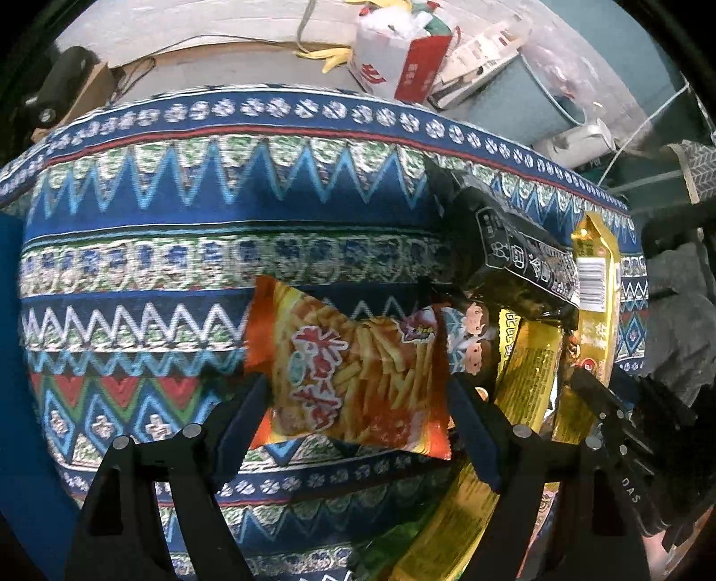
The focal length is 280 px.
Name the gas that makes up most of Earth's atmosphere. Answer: Nitrogen
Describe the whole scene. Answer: A dark gripper reaches over a surface covered by a blue cloth with bands of zigzags and other patterns. Several packaged items lie on it, including an orange snack packet, a black package and shiny yellow wrappers. Behind the surface are a pale floor, a red and white container and other clutter.
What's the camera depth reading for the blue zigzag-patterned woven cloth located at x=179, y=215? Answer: 10.7 cm.
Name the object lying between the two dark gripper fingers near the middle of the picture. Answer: An orange snack packet
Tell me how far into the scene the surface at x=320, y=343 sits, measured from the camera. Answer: 10.8 cm.
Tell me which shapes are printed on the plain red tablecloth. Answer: The cloth isn't plain red; it's mostly blue, with zigzags, diamonds and other shapes.
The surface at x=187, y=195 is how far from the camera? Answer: 10.7 cm.
